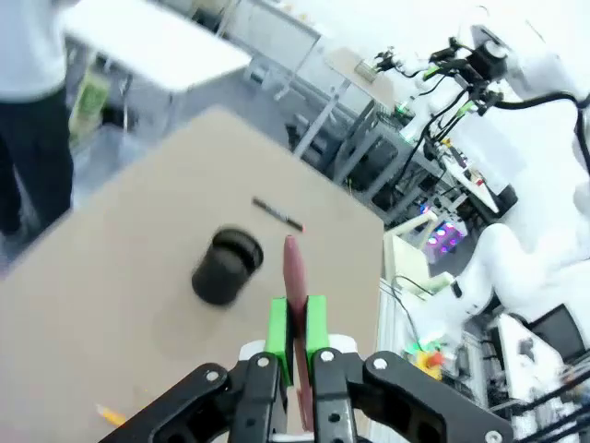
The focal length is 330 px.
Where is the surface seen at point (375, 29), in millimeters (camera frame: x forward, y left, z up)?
(3573, -975, 2476)

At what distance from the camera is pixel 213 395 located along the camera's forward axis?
96mm

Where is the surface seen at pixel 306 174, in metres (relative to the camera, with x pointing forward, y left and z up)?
(0.915, -0.026, 0.148)

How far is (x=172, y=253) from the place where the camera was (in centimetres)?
53.2

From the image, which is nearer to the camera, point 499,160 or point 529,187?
point 499,160

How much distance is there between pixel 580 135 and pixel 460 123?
2191mm

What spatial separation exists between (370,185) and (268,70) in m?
1.984

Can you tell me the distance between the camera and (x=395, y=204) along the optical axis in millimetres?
2810

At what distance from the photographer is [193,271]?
1.744 ft

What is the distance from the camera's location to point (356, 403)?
101 mm

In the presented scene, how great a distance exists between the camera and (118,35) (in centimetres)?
87.4

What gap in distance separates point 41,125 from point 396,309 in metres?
1.191

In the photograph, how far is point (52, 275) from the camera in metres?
0.386

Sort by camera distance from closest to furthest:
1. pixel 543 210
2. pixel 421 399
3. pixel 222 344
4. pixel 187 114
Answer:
1. pixel 421 399
2. pixel 222 344
3. pixel 187 114
4. pixel 543 210

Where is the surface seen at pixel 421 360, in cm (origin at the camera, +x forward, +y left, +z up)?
(79.3, -32.7, -34.6)

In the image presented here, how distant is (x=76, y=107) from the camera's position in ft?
4.665

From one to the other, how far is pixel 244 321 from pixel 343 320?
0.214 m

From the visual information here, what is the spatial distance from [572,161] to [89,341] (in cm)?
425.4

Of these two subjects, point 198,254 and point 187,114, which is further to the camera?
point 187,114

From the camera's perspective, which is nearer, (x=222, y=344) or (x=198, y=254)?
(x=222, y=344)

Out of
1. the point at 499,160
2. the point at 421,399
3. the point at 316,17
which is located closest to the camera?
the point at 421,399

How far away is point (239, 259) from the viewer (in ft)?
1.543

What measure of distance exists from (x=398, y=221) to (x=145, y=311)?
276.4 cm
